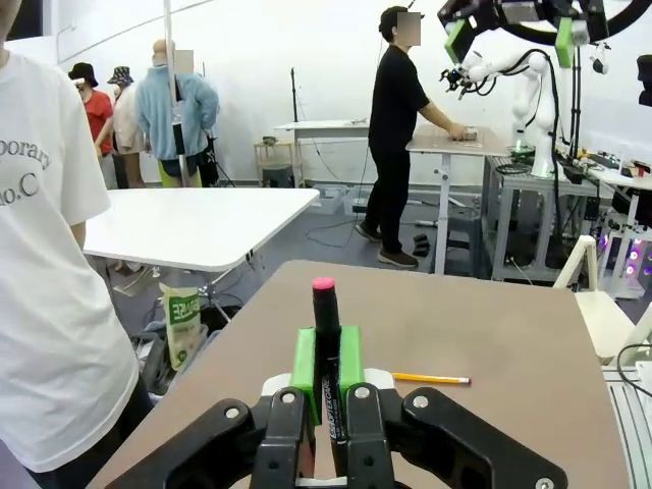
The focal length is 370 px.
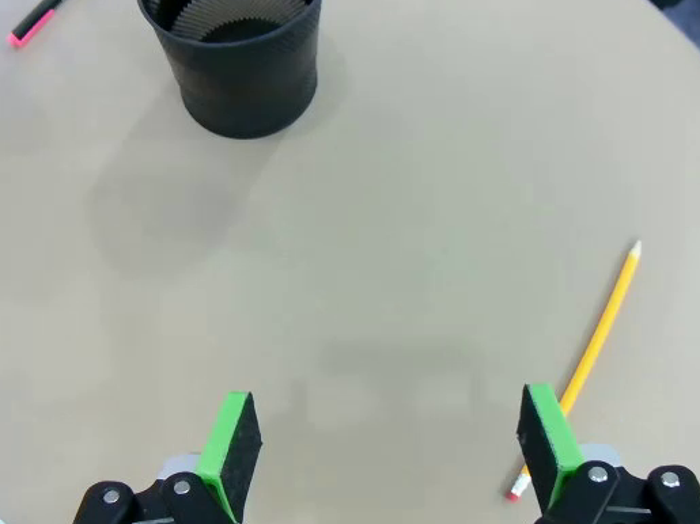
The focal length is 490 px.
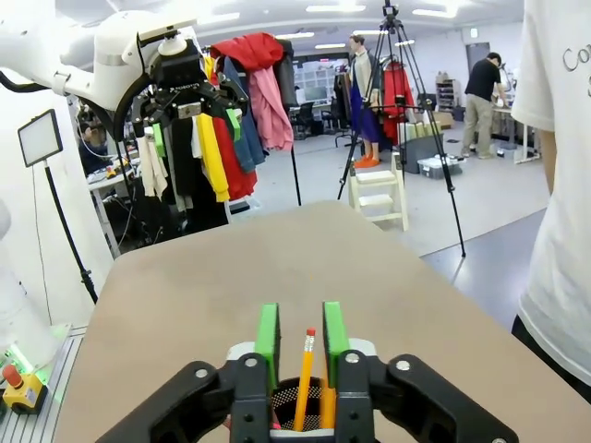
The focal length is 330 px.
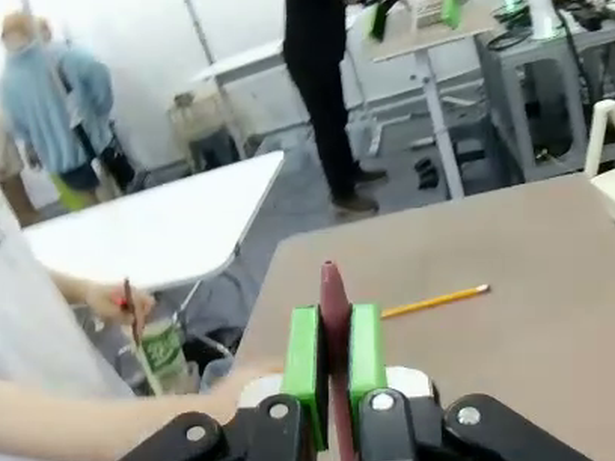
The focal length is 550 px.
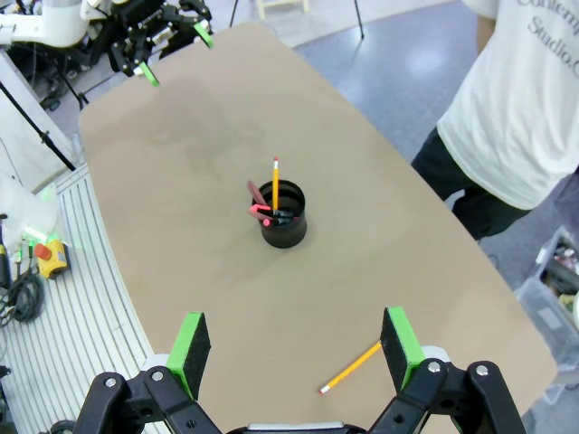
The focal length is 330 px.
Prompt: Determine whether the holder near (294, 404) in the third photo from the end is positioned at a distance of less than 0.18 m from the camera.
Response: No

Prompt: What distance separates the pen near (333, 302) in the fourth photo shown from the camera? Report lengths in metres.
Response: About 0.15 m

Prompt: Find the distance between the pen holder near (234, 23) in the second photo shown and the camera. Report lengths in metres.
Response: About 0.27 m

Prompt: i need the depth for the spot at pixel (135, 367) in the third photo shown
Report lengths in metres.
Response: About 0.41 m

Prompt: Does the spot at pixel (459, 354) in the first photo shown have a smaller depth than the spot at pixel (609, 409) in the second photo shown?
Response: No

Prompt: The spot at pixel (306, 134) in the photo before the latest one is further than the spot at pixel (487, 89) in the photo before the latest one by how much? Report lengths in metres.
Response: About 1.69 m

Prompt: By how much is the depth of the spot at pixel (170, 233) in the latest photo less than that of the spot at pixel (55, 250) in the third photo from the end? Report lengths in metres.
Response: 0.83 m

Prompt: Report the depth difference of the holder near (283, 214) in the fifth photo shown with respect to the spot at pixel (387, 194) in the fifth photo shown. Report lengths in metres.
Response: About -0.09 m

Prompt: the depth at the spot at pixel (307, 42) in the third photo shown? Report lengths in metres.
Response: About 5.31 m

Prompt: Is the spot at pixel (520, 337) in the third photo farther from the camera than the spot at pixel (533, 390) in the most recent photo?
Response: Yes

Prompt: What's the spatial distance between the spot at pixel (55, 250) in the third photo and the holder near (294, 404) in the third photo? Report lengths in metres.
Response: About 1.71 m

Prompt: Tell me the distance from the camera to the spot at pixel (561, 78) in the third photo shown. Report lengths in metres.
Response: About 0.34 m

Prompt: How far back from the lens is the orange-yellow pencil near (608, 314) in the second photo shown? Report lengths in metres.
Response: About 0.27 m

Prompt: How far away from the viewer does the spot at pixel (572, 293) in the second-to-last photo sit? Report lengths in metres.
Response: About 0.67 m

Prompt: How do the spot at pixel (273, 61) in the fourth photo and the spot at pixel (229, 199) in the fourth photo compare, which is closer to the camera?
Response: The spot at pixel (229, 199) in the fourth photo

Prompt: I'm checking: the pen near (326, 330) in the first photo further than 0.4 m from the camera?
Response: No

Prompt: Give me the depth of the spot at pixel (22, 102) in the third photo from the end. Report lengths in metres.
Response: About 1.13 m

